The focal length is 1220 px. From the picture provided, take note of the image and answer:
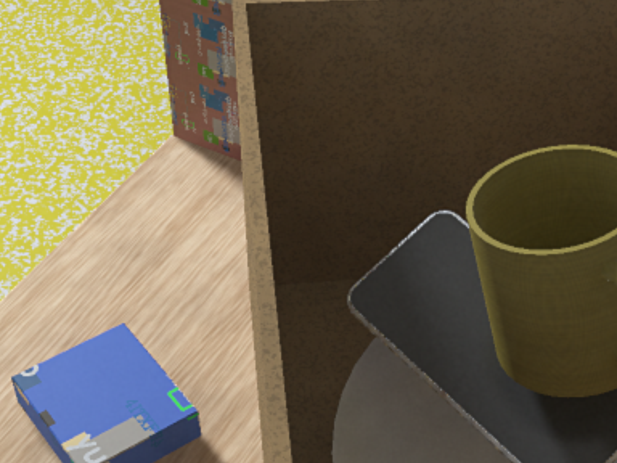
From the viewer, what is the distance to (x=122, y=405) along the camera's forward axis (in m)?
0.713

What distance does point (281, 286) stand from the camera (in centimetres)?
81.2

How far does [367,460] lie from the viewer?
0.638m

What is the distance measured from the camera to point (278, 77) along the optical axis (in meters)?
0.700

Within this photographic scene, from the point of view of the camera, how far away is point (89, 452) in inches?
27.14

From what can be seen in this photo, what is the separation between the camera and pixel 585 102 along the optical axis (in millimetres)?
730

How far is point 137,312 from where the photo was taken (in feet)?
2.626
